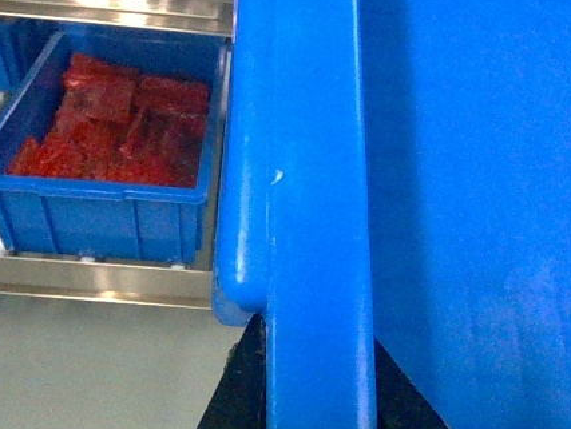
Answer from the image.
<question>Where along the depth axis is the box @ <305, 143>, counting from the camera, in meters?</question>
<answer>0.080m</answer>
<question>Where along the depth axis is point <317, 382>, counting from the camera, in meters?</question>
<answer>0.072m</answer>
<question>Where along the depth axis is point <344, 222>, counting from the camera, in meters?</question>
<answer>0.078m</answer>
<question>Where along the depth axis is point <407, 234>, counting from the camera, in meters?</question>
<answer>0.252m</answer>
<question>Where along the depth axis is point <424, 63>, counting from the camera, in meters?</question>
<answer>0.277m</answer>
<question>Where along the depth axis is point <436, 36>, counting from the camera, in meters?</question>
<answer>0.281m</answer>
